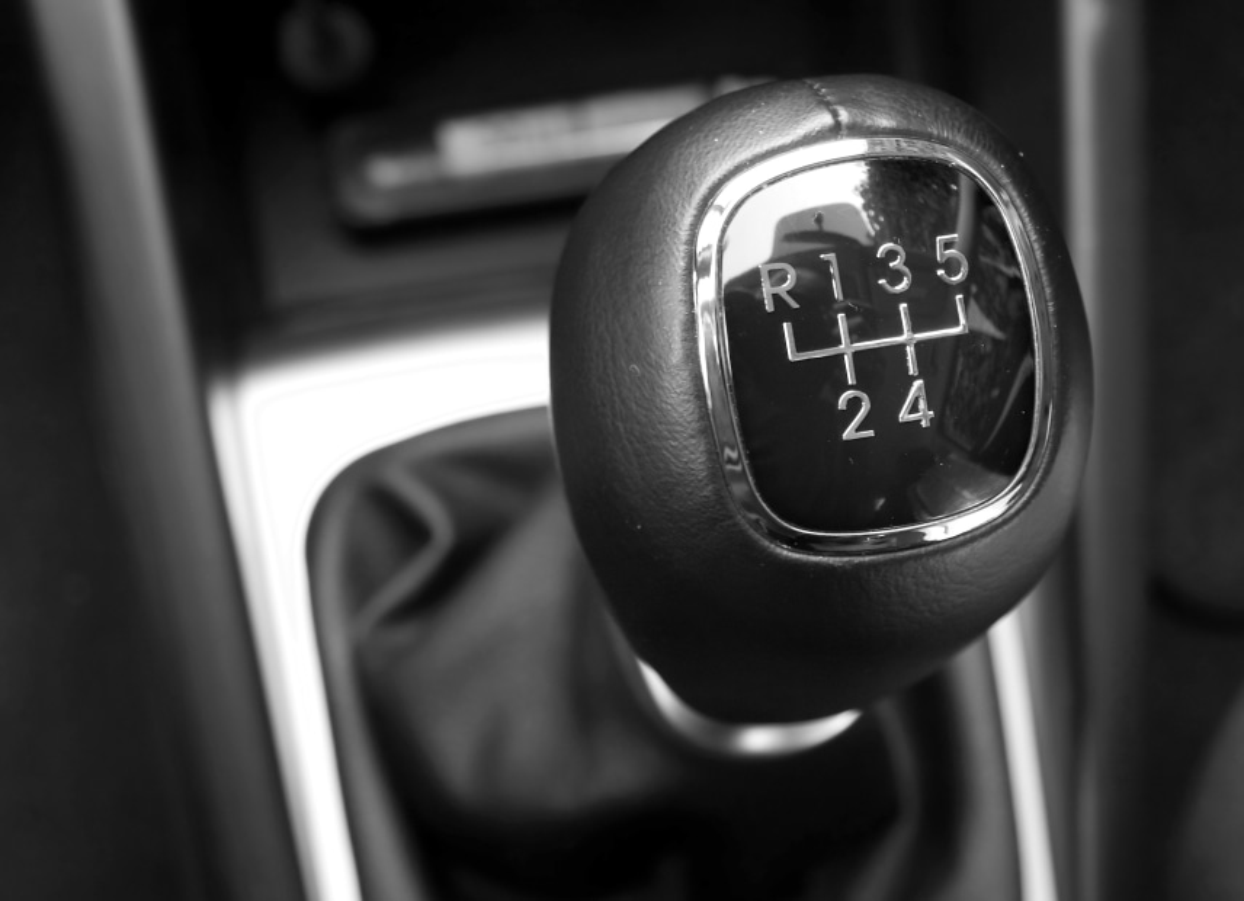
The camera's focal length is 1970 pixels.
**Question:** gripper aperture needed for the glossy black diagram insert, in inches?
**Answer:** 1.4 in

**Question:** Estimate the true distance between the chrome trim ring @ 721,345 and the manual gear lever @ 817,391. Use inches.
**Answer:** 0.5 in

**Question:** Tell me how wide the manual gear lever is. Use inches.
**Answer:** 2.5 in

